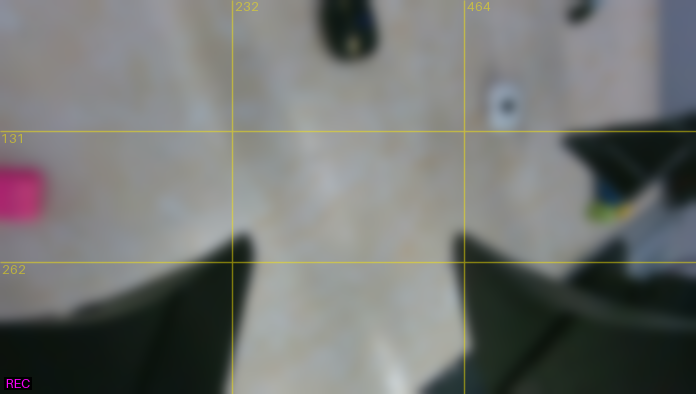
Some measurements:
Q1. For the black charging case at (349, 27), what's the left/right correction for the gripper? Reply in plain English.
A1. Just about 0.004 m left.

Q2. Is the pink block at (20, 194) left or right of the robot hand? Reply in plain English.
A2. Pretty sure it's left.

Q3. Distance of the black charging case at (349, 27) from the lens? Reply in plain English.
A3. Roughly 0.279 m from the viewpoint.

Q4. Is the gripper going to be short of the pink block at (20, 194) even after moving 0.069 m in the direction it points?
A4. no

